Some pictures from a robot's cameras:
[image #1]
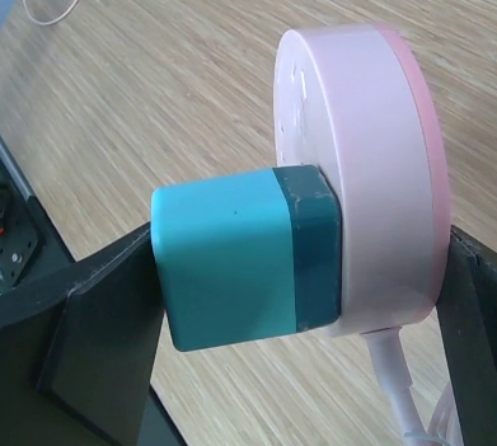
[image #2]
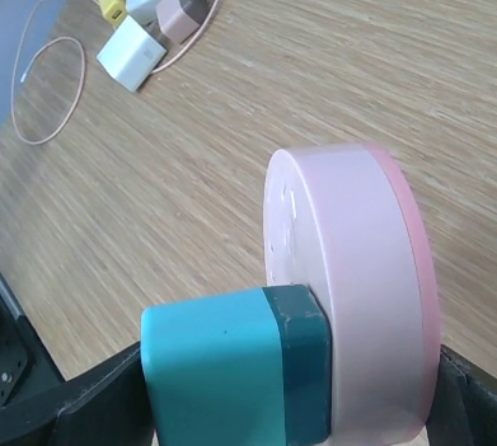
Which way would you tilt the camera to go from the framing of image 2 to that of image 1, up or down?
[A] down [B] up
A
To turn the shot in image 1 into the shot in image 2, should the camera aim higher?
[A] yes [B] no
A
